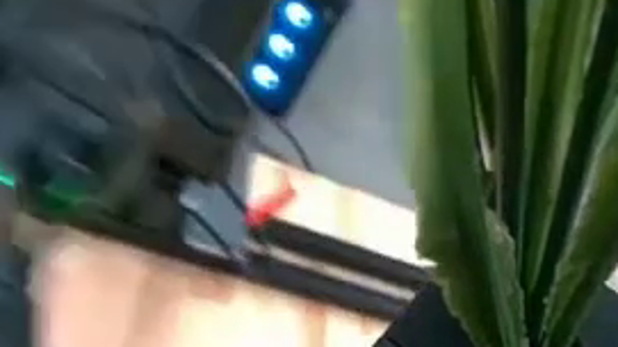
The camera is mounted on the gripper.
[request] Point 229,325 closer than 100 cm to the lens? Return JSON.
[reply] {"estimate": true}
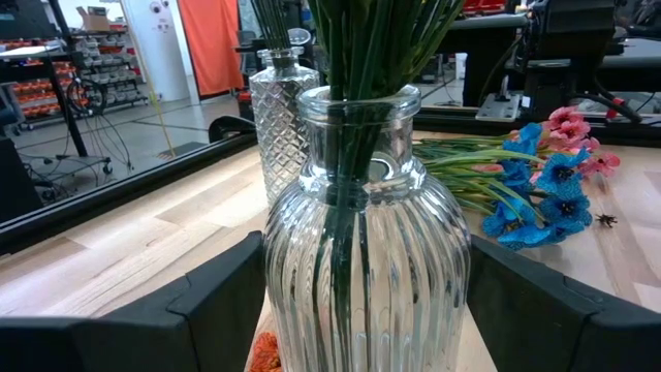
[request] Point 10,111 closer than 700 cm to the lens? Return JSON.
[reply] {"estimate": true}
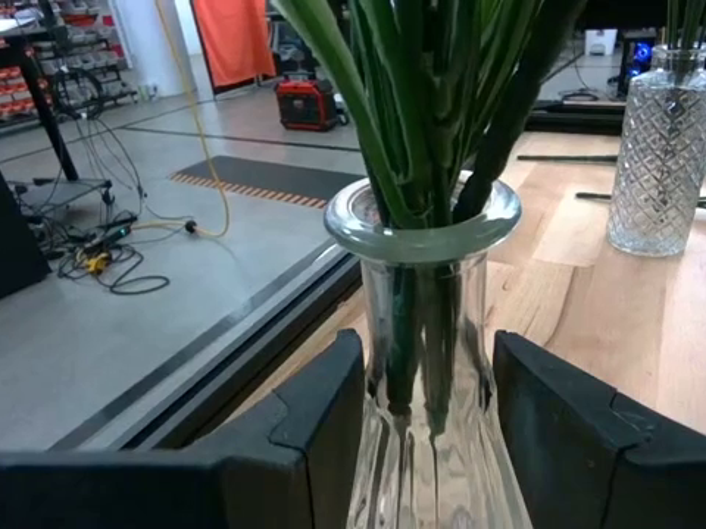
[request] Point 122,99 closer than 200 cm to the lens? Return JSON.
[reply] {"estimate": false}
